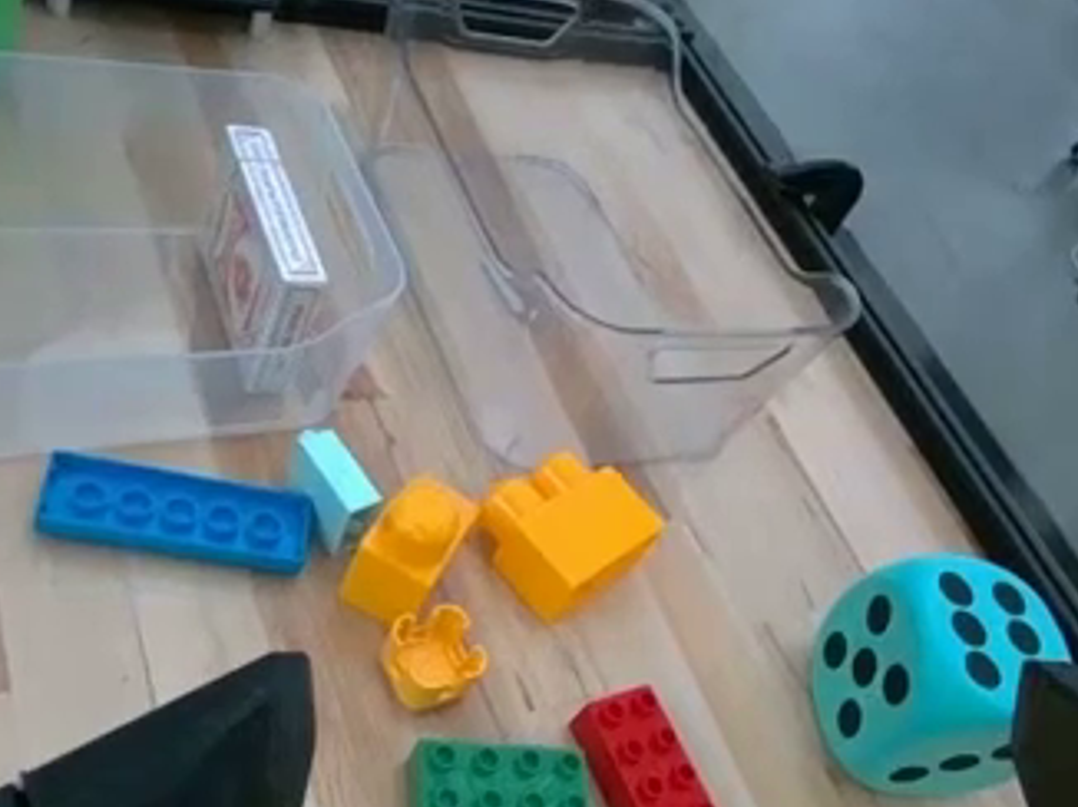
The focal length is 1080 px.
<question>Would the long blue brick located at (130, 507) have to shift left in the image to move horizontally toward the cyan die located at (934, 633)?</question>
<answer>no</answer>
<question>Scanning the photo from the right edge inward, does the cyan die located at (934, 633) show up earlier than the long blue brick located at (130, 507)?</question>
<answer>yes</answer>
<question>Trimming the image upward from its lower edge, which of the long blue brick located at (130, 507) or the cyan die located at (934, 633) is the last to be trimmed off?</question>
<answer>the long blue brick</answer>
